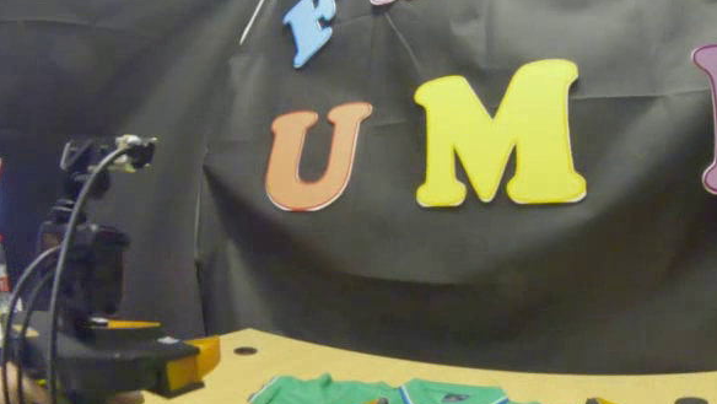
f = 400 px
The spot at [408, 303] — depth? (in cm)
78.9
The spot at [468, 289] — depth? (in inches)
28.0
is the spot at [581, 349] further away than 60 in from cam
no
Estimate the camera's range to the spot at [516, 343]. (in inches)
25.8
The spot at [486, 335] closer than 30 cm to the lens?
no
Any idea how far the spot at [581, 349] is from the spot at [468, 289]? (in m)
0.252
